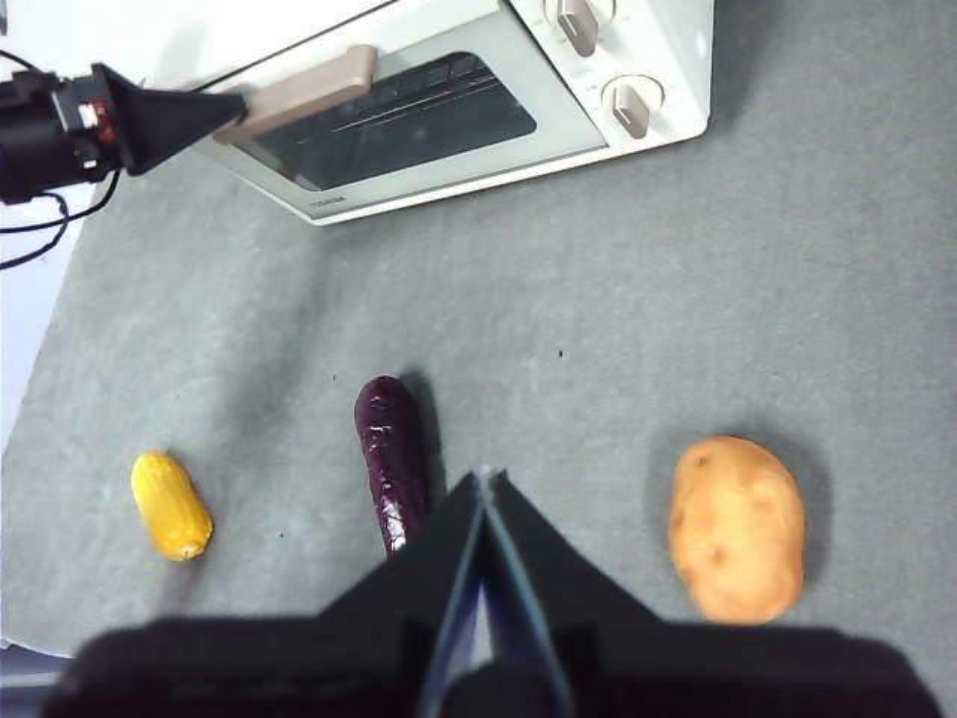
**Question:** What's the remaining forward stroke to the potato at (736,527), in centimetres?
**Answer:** ~15.6cm.

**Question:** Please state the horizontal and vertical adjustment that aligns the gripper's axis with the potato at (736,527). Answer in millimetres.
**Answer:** Right: 118mm / down: 120mm.

